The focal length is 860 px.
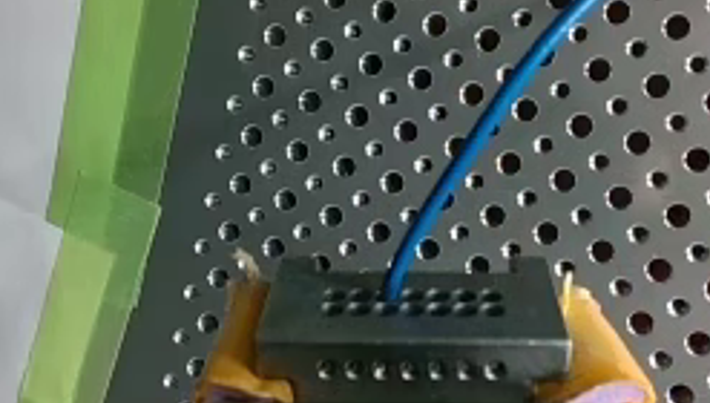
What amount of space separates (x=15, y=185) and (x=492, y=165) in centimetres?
20.9

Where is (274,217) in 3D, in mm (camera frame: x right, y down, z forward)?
(-32, 6, 343)

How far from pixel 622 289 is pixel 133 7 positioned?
21.8 centimetres

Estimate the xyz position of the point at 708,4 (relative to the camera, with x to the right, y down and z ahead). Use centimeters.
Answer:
(11.6, -6.5, 27.9)

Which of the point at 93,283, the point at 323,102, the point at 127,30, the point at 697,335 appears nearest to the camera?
the point at 697,335

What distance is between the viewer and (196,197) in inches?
13.91

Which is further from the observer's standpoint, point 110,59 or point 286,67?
point 110,59

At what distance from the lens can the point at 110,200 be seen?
1.205ft

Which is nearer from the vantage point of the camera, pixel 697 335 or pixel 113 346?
pixel 697 335

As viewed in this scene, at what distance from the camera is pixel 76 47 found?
0.363m

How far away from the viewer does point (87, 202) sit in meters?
0.372

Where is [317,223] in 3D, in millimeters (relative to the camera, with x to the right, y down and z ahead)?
(-14, 8, 337)

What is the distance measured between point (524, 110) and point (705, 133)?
0.064 m

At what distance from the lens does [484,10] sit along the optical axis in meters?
0.304

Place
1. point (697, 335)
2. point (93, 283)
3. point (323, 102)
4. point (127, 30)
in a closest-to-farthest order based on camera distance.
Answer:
point (697, 335)
point (323, 102)
point (127, 30)
point (93, 283)

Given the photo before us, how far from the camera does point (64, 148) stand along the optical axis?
372 millimetres

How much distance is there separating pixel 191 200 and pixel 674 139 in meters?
0.188

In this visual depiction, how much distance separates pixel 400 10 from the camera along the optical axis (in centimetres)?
31.4

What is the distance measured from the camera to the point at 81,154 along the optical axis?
1.210 feet

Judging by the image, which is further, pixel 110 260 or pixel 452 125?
pixel 110 260

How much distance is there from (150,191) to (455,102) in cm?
13.3

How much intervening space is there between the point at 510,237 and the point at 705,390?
8.5 cm

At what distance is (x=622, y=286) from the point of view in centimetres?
30.6
